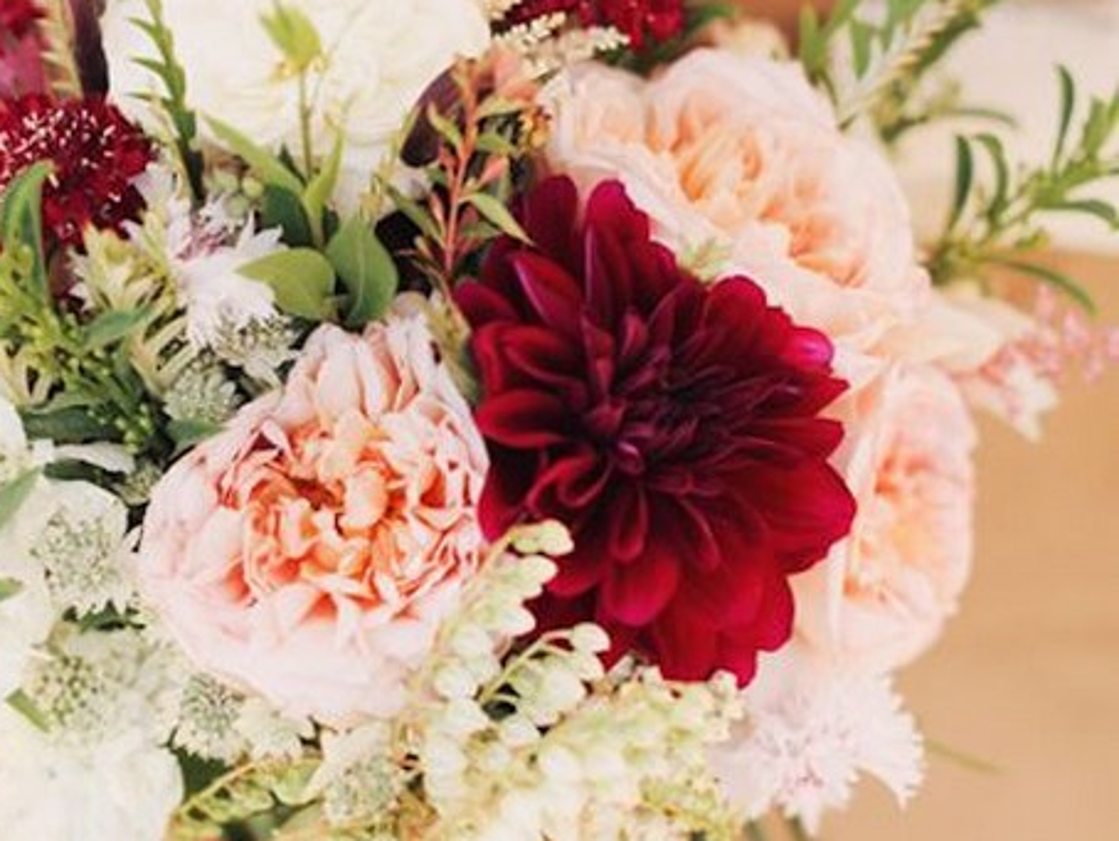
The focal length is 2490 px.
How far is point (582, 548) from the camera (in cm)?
47.6
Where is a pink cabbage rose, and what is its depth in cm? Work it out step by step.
Pixel: (321, 526)
Edge pixels: (237, 684), (425, 329)
Apparent size = sqrt((425 - 237)^2 + (684 - 329)^2) = 402 px
Physical size: about 7.7 cm
Distance = focal length * physical size / apparent size = 2490 * 7.7 / 402 = 47.7 cm
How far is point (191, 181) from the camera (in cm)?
50.0
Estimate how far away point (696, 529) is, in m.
0.473
